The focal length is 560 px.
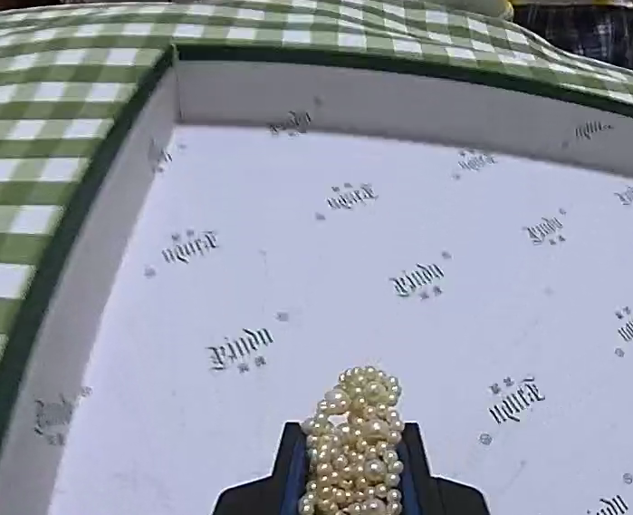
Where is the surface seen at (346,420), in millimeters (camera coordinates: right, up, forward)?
(6, -33, 111)

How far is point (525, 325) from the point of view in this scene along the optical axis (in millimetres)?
161

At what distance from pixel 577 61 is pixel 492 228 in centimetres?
24.7

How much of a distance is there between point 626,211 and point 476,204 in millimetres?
69

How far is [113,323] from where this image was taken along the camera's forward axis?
0.151 meters

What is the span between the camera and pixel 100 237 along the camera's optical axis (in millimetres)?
151

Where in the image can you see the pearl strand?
(354, 500)

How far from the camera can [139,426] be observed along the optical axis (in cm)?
13.0

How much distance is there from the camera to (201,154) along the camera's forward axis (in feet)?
0.673

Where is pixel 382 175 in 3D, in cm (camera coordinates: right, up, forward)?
(2.4, 3.0, 20.3)

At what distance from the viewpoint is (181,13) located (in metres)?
0.291

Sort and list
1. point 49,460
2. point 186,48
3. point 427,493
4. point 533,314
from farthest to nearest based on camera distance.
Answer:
point 186,48
point 533,314
point 49,460
point 427,493

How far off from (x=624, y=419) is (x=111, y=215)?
0.162m

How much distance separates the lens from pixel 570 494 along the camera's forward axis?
123 mm

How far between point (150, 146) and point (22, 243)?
0.056 m

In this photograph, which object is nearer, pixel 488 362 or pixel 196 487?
pixel 196 487

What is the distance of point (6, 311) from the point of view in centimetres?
15.3

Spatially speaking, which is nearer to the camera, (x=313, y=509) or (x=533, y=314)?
(x=313, y=509)
